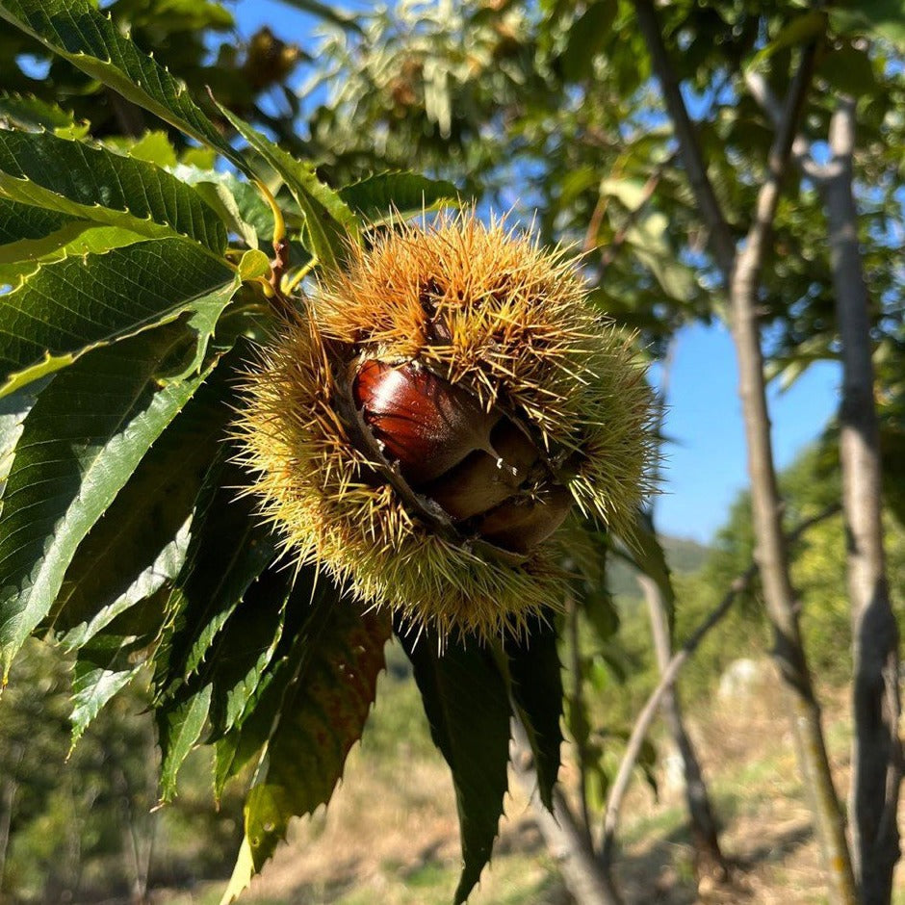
Prompt: Tell me the distance from the viewpoint to the open chestnut husk @ (445,425).
Response: 25.1 cm.

Prompt: how long the brown chestnut @ (420,419) is?
Response: 3.3 cm.

Prompt: How wide is the open chestnut husk @ (445,425) from the gripper's point of view?
Response: 8.4 cm.

Prompt: How far does the serrated green leaf @ (143,521) lie from the point of view of this shot?
Response: 27.0 cm.

